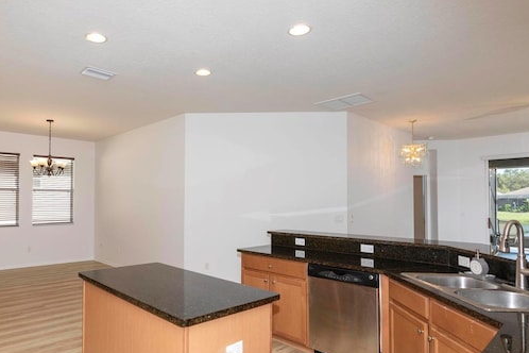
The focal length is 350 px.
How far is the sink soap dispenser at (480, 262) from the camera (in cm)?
236.7
